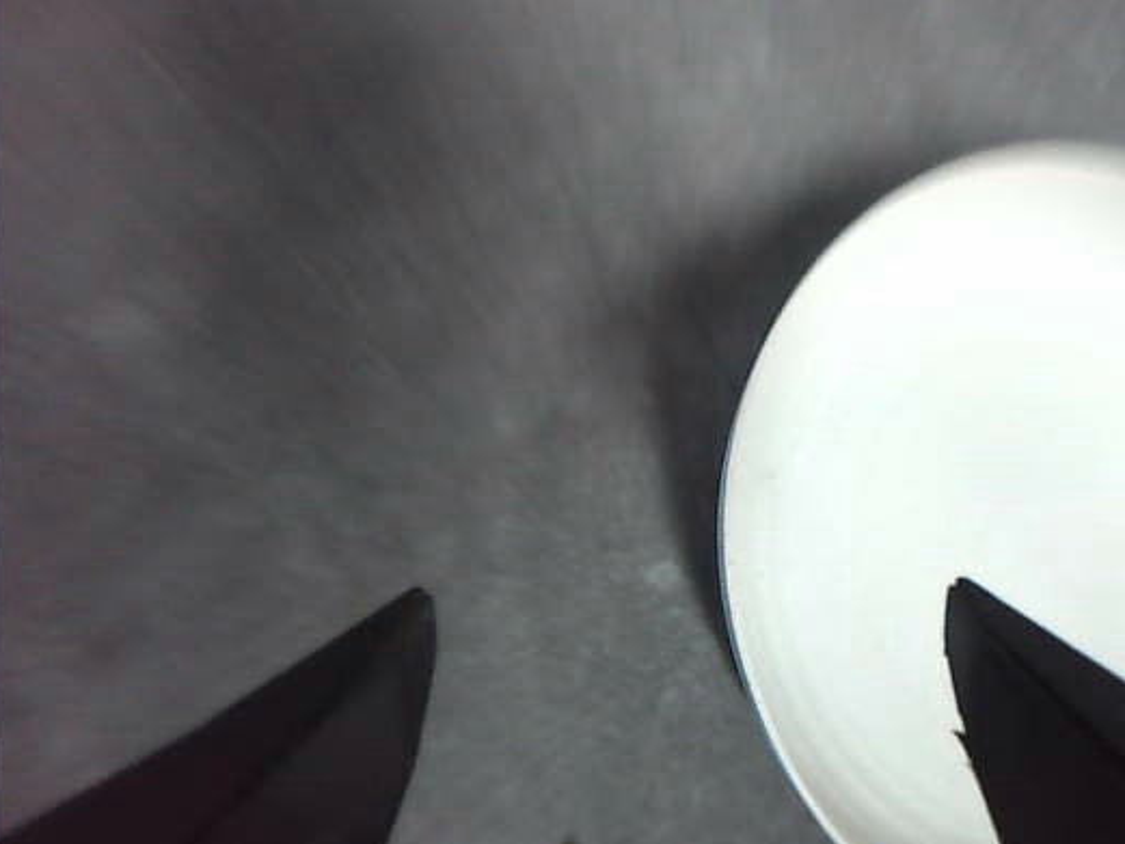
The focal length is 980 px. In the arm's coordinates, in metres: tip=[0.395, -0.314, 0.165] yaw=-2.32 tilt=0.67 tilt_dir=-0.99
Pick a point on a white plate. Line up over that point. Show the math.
White plate: pixel (1059, 380)
Spot straight below the gripper: (604, 641)
Gap right in the picture ≈ 0.133 m
Gap up in the picture ≈ 0.074 m
Picture right, in the arm's axes = (cos(yaw), sin(yaw)) = (cos(-2.32), sin(-2.32)) = (-0.681, -0.732)
Picture up, in the arm's axes = (-sin(yaw), cos(yaw)) = (0.732, -0.681)
Move = gap right × picture right + gap up × picture up = 0.133 × (-0.681, -0.732) + 0.074 × (0.732, -0.681) = (-0.036, -0.148) m
Goal = tip + move = (0.395, -0.314) + (-0.036, -0.148) = (0.359, -0.462) m
Length of the move = √((-0.036)² + (-0.148)²) = 0.152 m
Lined up to begin with (within 0.02 m)? 0.152 ≥ 0.02, so no
